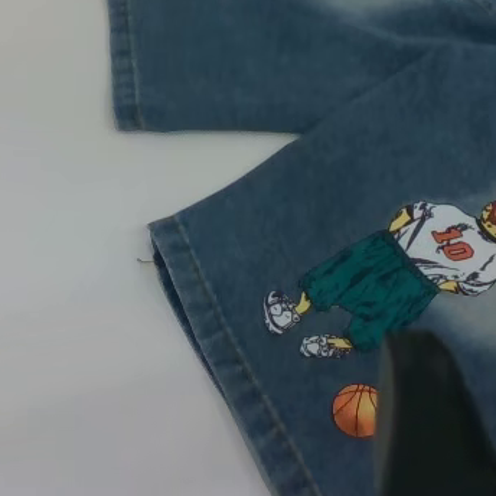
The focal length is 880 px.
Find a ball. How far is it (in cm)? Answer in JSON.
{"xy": [353, 411], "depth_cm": 44.6}
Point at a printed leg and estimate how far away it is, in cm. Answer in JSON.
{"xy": [384, 317], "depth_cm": 47.5}
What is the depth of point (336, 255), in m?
0.50
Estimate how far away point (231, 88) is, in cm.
58.2
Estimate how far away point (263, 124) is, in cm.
56.5
